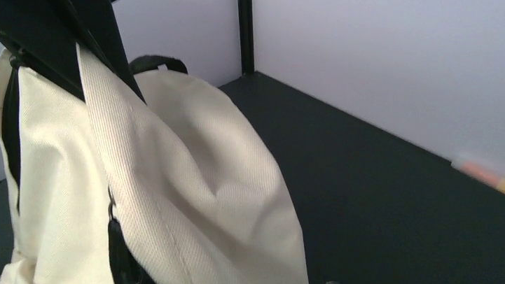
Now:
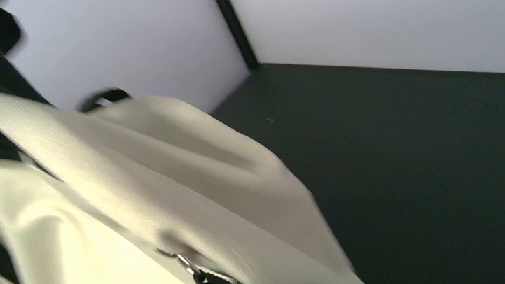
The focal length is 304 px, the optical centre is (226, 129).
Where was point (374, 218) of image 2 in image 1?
[309, 240]
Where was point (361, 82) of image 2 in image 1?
[337, 123]
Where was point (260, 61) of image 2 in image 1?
[255, 68]
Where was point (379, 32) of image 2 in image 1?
[367, 87]
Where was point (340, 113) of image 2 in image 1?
[310, 143]
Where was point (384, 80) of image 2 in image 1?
[355, 129]
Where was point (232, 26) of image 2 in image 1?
[243, 27]
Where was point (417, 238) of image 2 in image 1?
[337, 266]
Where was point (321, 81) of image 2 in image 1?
[303, 108]
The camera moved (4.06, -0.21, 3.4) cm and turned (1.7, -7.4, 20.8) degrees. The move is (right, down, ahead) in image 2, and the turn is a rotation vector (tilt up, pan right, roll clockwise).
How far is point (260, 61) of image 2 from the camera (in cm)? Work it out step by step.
Match in image 1: (255, 68)
Lens distortion: small
Without the rotation = (255, 68) rotated by (-1.7, 7.4, -20.8) degrees = (272, 63)
Shift in x = 272 - 260 = 12 px
Pixels from centre = 272 - 226 = 46 px
Depth = (focal length * move right - pixels from centre * move ahead) / shift = (304 * 4.06 - 46 * 3.4) / 12 = (1234.24 - 156.4) / 12 = 1077.84 / 12 = 89.8 cm
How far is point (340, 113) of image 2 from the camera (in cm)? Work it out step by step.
Match in image 1: (310, 143)
Lens distortion: small
Without the rotation = (310, 143) rotated by (-1.7, 7.4, -20.8) degrees = (354, 113)
Shift in x = 354 - 340 = 14 px
Pixels from centre = 354 - 226 = 128 px
Depth = (focal length * move right - pixels from centre * move ahead) / shift = (304 * 4.06 - 128 * 3.4) / 14 = (1234.24 - 435.2) / 14 = 799.04 / 14 = 57.1 cm
